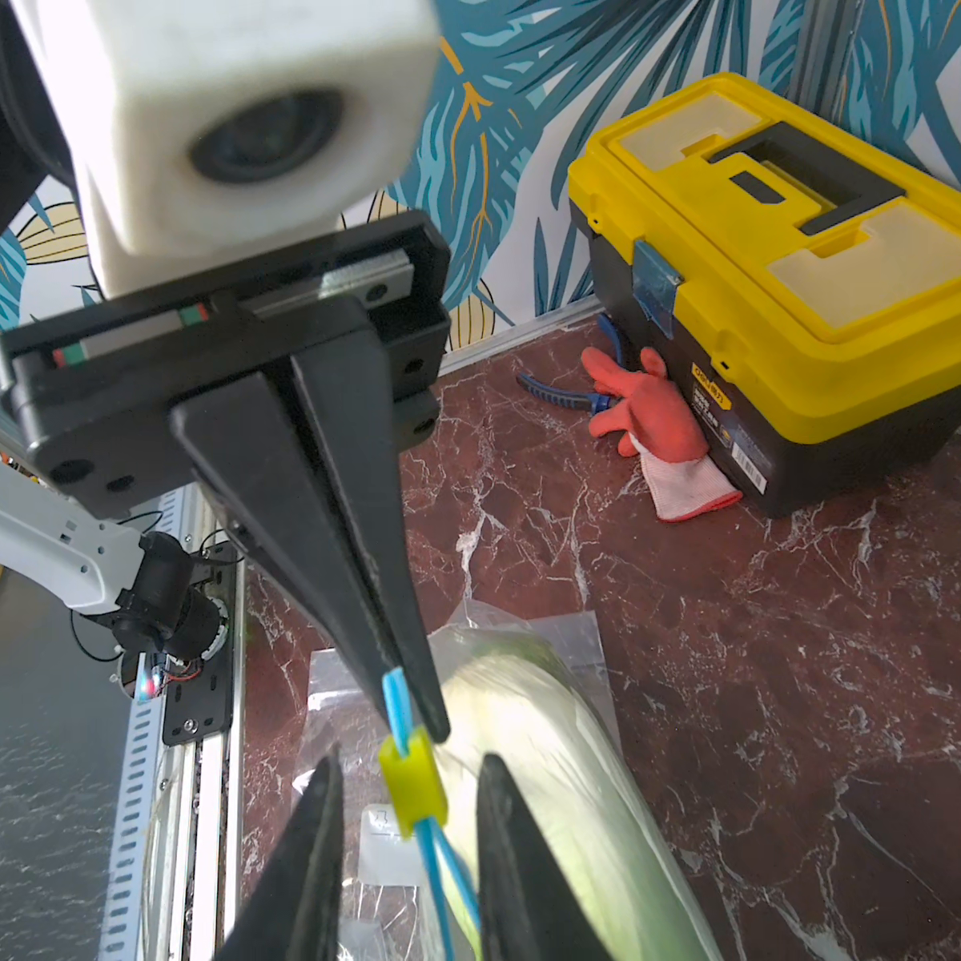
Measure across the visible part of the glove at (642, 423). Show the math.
Real span ≈ 18.5 cm
Edge pixels: (600, 351), (697, 515)
Apparent span = √((697 - 600)² + (515 - 351)²) = 191 px
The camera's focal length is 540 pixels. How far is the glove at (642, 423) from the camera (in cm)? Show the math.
Distance from the camera = focal length · real span / apparent span = 540 · 18.5 / 191 = 52.3 cm
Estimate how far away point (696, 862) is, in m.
0.358
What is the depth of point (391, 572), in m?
0.109
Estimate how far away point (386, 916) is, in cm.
39.8
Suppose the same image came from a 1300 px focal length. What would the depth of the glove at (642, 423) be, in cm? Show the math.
Distance from the camera = focal length · real span / apparent span = 1300 · 18.5 / 191 = 125.9 cm
